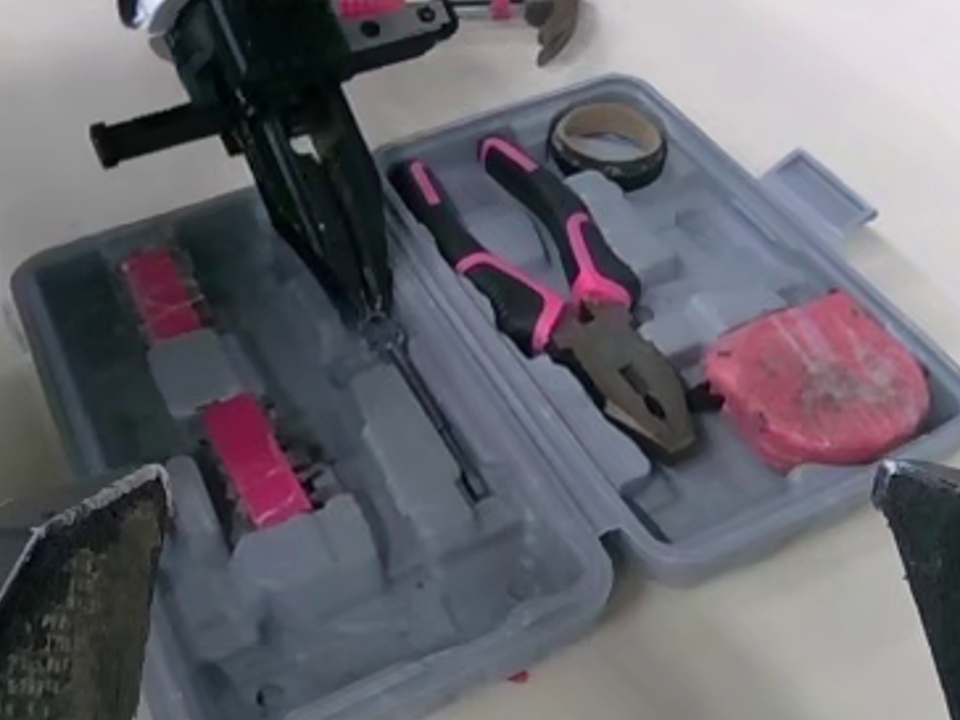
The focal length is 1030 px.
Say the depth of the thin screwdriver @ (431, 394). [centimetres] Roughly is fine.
~30 centimetres
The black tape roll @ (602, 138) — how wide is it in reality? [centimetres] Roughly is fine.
~4 centimetres
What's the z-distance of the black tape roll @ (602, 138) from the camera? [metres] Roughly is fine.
~0.38 metres
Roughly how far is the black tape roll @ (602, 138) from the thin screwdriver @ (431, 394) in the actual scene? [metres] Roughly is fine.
~0.14 metres
